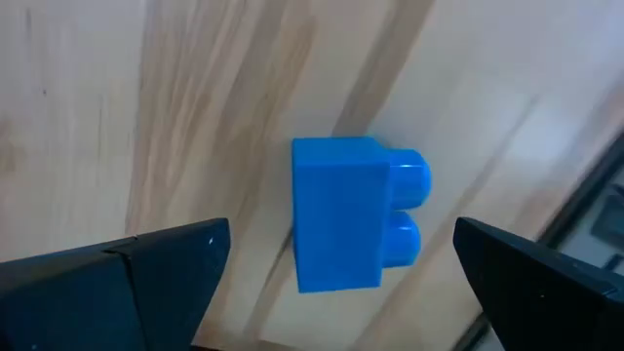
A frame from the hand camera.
Estimate the distance from the camera to the blue studded block near 340,211. (Unit: millimeters) Return JSON. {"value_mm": 128}
